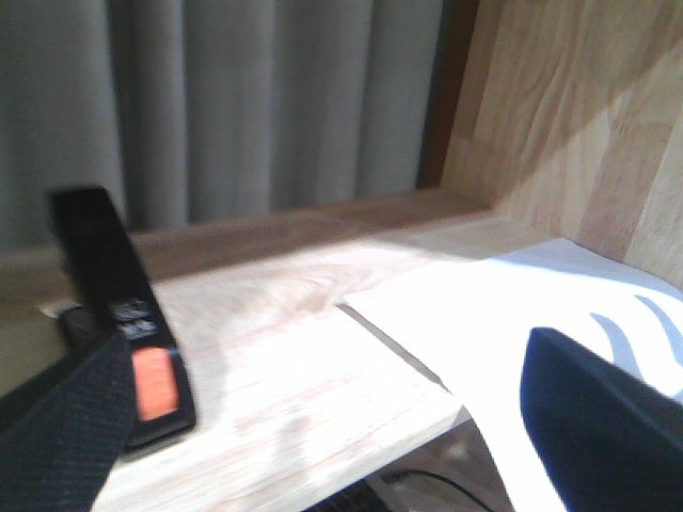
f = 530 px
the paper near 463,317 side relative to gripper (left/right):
Right
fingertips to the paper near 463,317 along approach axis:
23.2 centimeters
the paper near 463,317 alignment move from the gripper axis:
Right: 10.3 centimeters, down: 12.8 centimeters
